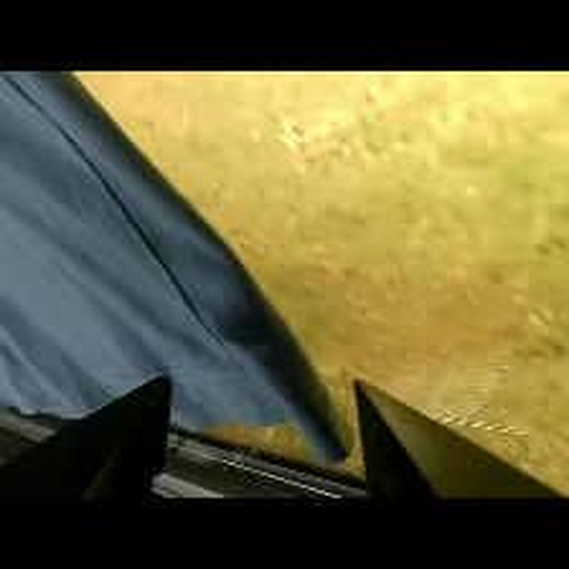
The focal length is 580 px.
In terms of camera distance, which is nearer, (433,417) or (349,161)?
(349,161)

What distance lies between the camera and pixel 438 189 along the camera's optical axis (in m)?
0.127

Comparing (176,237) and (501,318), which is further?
(176,237)

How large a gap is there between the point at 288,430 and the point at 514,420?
0.108 meters

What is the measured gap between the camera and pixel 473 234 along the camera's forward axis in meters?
0.131

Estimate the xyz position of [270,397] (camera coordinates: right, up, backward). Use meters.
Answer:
(0.010, -0.034, -0.242)

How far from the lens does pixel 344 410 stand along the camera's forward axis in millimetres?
217

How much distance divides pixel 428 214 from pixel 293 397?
0.377 feet

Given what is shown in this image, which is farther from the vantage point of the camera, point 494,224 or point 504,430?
point 504,430

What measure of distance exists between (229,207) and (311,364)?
0.220 feet

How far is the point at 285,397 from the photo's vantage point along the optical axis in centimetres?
23.5

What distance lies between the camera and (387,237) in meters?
0.145

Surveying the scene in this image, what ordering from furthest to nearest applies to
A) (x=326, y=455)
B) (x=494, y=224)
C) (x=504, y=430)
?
1. (x=326, y=455)
2. (x=504, y=430)
3. (x=494, y=224)

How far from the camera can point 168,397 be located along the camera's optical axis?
0.163m

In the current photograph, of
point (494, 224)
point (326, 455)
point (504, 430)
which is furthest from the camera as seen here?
point (326, 455)

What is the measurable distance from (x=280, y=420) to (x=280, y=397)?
19 millimetres

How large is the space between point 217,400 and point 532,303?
6.52 inches

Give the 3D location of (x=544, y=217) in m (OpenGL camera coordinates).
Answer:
(0.060, 0.020, -0.119)

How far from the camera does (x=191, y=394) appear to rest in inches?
11.27

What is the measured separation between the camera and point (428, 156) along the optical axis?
12.3 cm

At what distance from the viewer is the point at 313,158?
0.461ft

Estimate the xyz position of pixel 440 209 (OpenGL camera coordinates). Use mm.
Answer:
(43, 24, -131)

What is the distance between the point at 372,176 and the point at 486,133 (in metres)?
0.028
